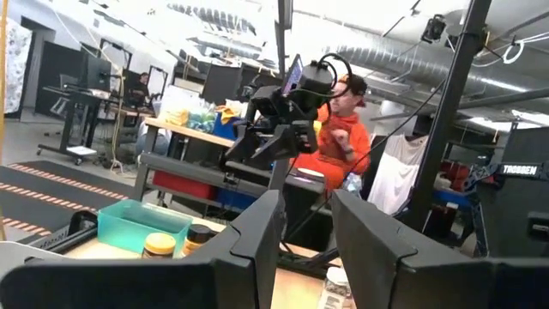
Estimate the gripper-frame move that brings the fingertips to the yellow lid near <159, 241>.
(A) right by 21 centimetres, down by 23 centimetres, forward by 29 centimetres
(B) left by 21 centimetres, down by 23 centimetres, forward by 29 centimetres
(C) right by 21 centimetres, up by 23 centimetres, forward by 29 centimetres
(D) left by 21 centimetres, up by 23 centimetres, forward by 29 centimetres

B

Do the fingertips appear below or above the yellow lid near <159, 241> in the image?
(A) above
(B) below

A

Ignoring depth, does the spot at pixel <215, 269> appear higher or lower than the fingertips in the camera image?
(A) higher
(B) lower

B

